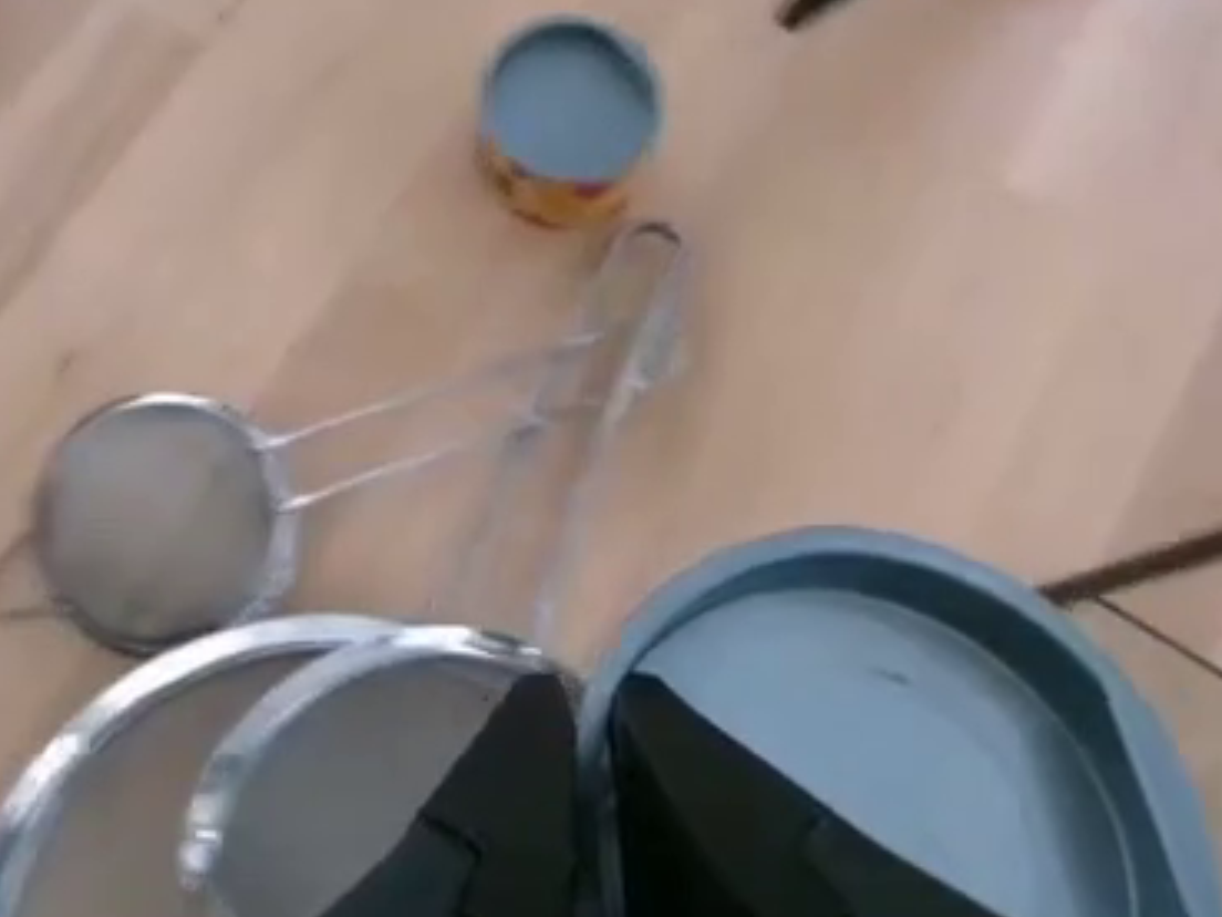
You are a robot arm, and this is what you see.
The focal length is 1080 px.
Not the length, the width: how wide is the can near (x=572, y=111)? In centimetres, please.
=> Around 6.0 cm
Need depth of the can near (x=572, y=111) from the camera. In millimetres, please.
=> Around 371 mm
